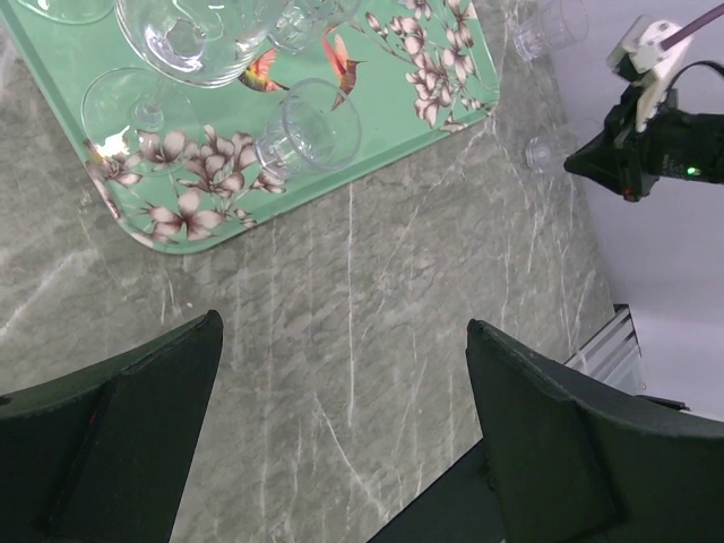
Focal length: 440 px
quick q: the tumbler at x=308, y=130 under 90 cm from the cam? yes
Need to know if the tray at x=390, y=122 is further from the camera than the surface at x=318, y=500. yes
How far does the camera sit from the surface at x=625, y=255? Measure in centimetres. 67.9
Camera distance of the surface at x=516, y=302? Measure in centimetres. 54.1
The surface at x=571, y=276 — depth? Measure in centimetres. 62.0
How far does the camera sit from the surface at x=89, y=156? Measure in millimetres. 278
